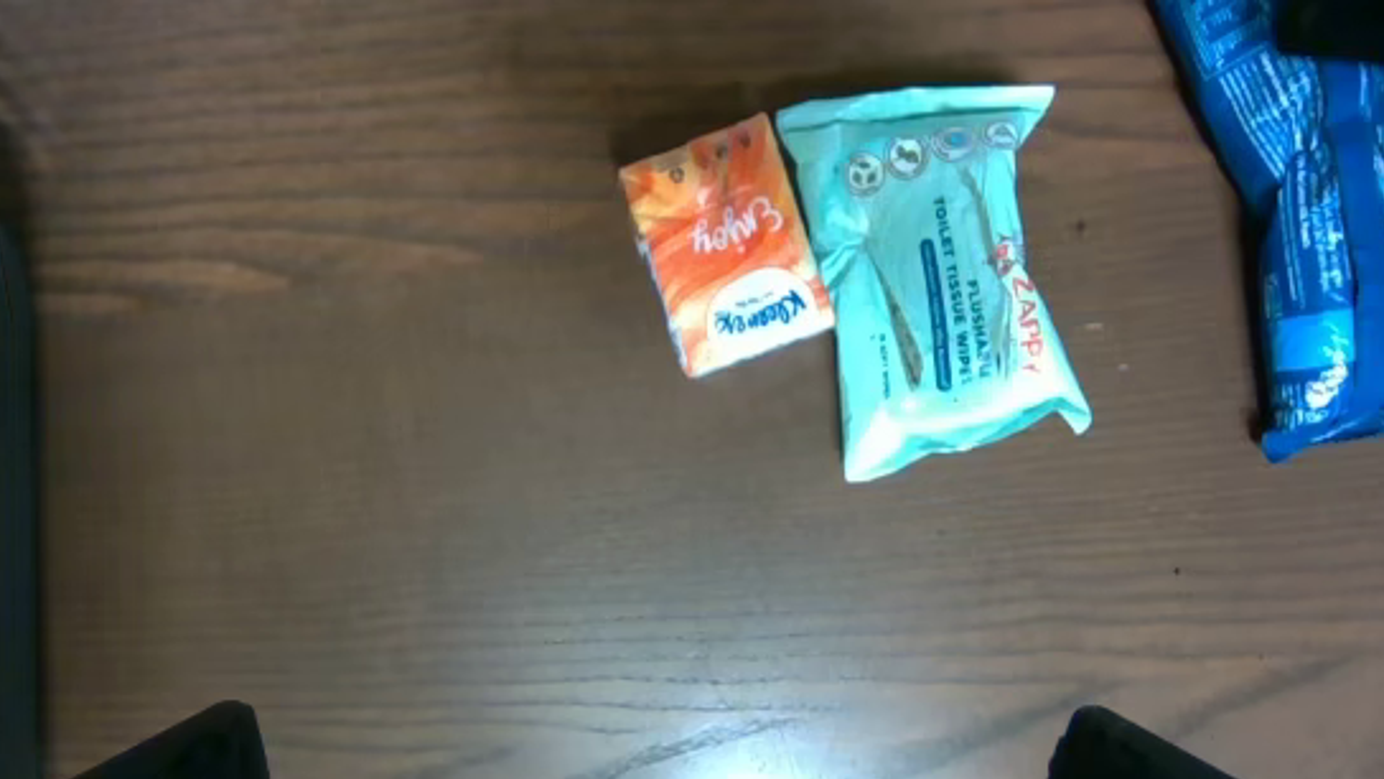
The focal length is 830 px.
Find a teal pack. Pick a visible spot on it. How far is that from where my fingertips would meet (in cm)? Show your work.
Where the fingertips would meet: at (644, 753), depth ≈ 9.5 cm
Teal pack: at (955, 367), depth ≈ 25.8 cm
Forward = object depth - fingertip depth = 25.8 - 9.5 = 16.3 cm
Right of the fingertips ≈ 9.5 cm
Down from the fingertips ≈ -6.3 cm
Distance = sqrt(forward^2 + right^2 + down^2) = sqrt(16.3^2 + 9.5^2 + (-6.3)^2) = 19.9 cm
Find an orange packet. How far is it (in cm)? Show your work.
Pixel: (728, 255)
Edge pixels: (691, 144), (763, 350)
Size in the image = sqrt((763 - 691)^2 + (350 - 144)^2) = 218 px
Actual size ≈ 7.3 cm
Distance from the camera = focal length * actual size / size in the image = 830 * 7.3 / 218 = 27.8 cm
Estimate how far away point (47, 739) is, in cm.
32.2
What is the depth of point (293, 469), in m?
0.314
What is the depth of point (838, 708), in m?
0.303
